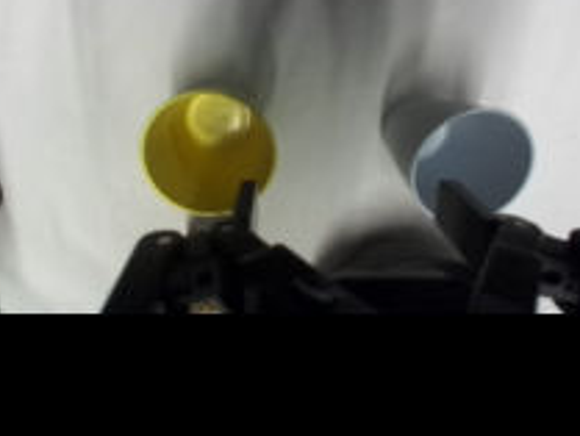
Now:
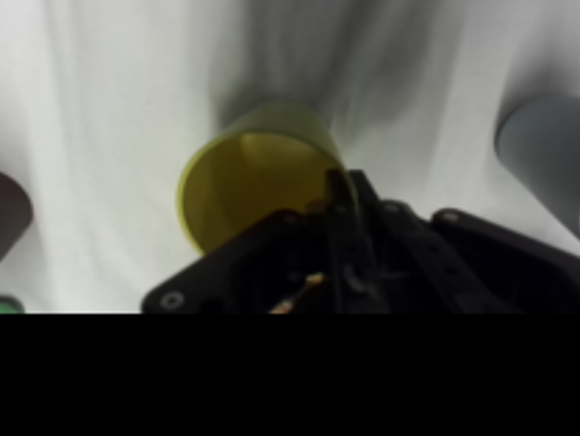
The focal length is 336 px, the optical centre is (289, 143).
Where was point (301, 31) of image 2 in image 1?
[222, 45]
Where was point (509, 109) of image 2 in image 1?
[390, 105]
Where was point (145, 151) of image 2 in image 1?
[99, 141]
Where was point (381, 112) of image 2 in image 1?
[291, 108]
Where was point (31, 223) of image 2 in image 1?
[1, 204]
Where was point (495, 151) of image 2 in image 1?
[381, 137]
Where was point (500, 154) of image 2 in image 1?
[385, 139]
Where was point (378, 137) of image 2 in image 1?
[290, 128]
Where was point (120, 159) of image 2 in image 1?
[78, 148]
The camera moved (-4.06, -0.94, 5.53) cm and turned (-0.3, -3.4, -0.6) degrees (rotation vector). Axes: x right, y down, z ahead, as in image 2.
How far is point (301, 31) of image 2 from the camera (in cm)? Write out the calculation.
Same point in image 1: (222, 45)
Lens distortion: small
Corrected for the turn = (222, 45) rotated by (0.3, 3.4, 0.6) degrees = (243, 43)
Shift in x = 243 - 301 = -58 px
Pixels from centre = 243 - 289 = -46 px
Depth = (focal length * move right - pixels from centre * move ahead) / shift = (336 * (-4.06) - (-46) * 5.53) / (-58) = (-1364.16 - (-254.38)) / (-58) = -1109.78 / (-58) = 19.1 cm
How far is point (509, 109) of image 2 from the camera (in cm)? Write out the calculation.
Same point in image 1: (390, 105)
Lens distortion: small
Corrected for the turn = (390, 105) rotated by (0.3, 3.4, 0.6) degrees = (413, 104)
Shift in x = 413 - 509 = -96 px
Pixels from centre = 413 - 289 = 124 px
Depth = (focal length * move right - pixels from centre * move ahead) / shift = (336 * (-4.06) - 124 * 5.53) / (-96) = (-1364.16 - 685.72) / (-96) = -2049.88 / (-96) = 21.4 cm
